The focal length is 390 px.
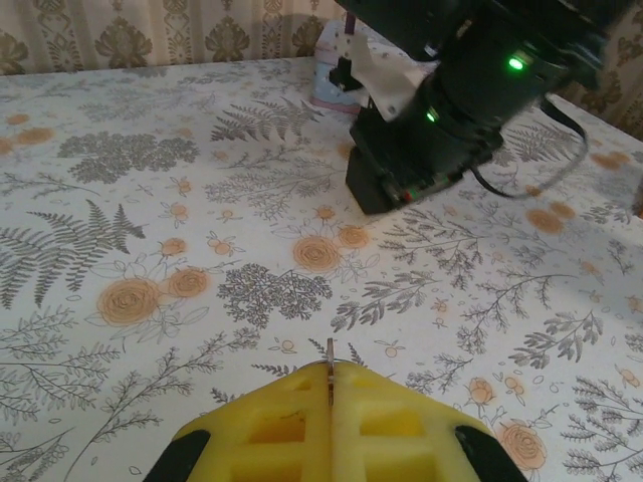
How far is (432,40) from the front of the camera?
0.661 ft

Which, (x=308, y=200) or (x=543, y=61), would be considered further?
(x=308, y=200)

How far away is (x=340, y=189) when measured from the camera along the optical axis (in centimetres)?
40.3

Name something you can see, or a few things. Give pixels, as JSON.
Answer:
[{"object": "slender brass-brown metal key", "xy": [331, 353]}]

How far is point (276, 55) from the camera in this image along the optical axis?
627 millimetres

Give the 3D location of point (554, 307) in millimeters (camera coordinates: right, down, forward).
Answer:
(197, 57, 333)

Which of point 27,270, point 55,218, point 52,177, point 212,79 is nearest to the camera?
point 27,270

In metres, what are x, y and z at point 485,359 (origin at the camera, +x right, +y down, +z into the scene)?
(0.118, 0.087, 0.286)

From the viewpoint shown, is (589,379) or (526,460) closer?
(526,460)

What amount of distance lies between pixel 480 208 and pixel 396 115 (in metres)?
0.193

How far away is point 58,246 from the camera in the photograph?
29.8 centimetres

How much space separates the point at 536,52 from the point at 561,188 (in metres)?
0.344

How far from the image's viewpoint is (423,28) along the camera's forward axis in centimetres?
19.8

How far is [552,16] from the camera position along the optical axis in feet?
0.592

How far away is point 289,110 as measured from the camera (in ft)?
1.652

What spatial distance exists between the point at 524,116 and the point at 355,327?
50.6 centimetres

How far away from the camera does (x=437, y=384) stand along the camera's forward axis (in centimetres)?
26.6

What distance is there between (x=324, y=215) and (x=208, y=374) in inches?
7.11
